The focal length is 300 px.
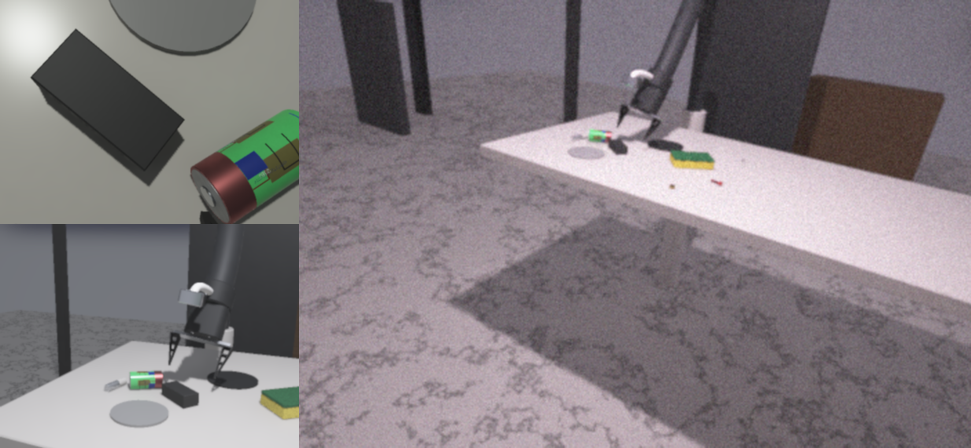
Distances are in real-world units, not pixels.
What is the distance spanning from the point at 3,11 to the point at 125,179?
11.2 cm

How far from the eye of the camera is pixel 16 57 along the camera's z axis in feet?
0.518

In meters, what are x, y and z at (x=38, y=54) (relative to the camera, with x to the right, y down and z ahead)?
(-0.060, -0.031, 0.160)

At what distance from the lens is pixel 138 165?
0.461ft

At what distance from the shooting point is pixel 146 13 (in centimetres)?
17.0

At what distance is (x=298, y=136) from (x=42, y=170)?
0.128m

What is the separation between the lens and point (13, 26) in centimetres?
15.9

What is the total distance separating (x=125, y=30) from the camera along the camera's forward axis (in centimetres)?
17.1

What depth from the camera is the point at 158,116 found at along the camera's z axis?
0.475 ft

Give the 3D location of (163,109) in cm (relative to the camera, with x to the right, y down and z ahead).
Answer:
(0.7, -0.1, 14.6)

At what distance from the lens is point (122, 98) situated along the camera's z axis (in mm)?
142

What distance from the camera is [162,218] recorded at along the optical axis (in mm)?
162

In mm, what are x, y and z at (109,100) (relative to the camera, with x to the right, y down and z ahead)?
(-19, -6, 141)

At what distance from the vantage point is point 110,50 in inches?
6.61
